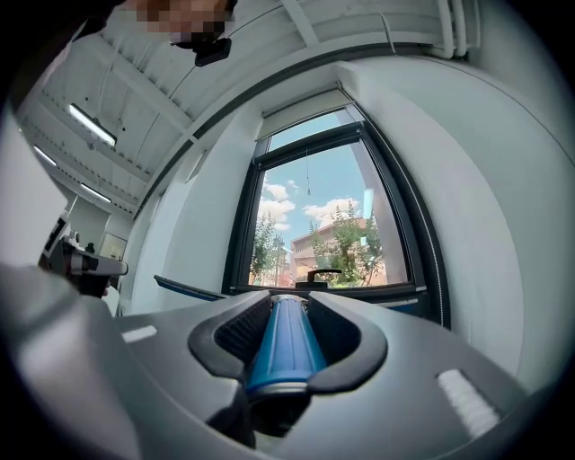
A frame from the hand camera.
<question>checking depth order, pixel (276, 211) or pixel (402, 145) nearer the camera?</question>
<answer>pixel (402, 145)</answer>
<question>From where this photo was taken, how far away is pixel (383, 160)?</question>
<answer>453 millimetres</answer>
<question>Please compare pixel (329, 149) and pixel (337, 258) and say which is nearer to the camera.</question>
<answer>pixel (337, 258)</answer>
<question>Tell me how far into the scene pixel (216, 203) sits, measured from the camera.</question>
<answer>577 millimetres</answer>
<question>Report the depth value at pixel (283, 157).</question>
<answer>758 millimetres</answer>
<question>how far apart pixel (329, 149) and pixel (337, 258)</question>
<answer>641 millimetres</answer>
